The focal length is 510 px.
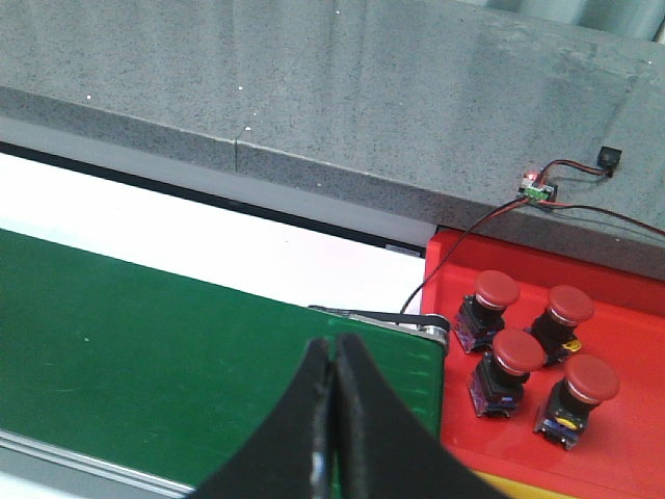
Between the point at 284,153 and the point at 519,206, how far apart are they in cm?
23.3

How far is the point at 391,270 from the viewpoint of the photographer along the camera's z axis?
0.541 meters

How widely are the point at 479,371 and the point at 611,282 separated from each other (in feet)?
0.656

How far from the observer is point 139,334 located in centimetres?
36.3

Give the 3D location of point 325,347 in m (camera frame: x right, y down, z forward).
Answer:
(-0.001, 0.023, 0.107)

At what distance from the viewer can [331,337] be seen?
1.247 ft

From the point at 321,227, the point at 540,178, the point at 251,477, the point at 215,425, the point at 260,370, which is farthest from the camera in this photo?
the point at 321,227

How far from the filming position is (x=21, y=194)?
55.8cm

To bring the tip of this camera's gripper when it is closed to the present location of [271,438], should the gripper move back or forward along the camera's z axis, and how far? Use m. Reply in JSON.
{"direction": "back", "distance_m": 0.043}

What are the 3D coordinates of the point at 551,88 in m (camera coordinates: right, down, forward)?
(0.306, -0.205, 0.712)

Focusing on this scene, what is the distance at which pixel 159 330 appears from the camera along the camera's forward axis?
1.203 ft

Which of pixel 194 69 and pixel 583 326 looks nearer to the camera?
pixel 583 326

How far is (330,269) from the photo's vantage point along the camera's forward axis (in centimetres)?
53.1

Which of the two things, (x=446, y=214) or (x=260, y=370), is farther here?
(x=446, y=214)

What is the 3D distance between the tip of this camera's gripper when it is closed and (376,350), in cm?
26.7

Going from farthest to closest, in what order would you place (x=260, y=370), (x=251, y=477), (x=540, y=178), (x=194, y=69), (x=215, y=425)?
(x=194, y=69) → (x=540, y=178) → (x=260, y=370) → (x=215, y=425) → (x=251, y=477)

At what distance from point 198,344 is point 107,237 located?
225mm

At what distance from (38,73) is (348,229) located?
1.241 feet

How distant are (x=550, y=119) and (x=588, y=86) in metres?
0.146

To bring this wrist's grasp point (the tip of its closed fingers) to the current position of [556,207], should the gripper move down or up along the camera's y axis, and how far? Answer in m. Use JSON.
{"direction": "up", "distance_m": 0.060}

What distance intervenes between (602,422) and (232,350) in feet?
1.031

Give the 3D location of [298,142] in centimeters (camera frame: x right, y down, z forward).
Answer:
(-3.1, -9.7, 52.5)

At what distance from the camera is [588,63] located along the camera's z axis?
0.801 metres

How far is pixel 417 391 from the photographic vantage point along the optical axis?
35.6 cm

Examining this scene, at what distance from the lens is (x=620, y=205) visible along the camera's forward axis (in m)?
0.516

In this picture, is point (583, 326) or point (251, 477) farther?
point (583, 326)

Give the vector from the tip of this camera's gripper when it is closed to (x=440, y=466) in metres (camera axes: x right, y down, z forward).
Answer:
(0.011, -0.003, -0.051)
